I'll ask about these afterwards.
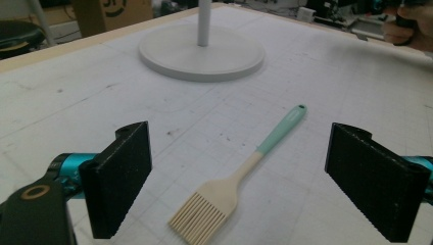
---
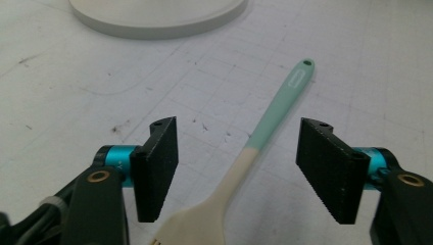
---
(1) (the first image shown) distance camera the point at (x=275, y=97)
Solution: 0.288 m
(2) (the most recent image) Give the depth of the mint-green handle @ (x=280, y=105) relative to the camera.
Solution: 0.162 m
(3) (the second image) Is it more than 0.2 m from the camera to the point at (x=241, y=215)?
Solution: no
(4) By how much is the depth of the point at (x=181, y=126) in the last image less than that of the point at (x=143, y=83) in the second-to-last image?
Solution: 0.140 m
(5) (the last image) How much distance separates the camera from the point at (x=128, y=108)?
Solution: 0.156 m
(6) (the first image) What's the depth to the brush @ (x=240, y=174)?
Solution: 0.188 m
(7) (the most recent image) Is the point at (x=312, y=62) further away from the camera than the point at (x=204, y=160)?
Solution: yes
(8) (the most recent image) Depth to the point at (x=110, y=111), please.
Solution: 0.155 m
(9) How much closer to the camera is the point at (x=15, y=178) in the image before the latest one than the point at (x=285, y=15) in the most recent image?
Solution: 0.077 m
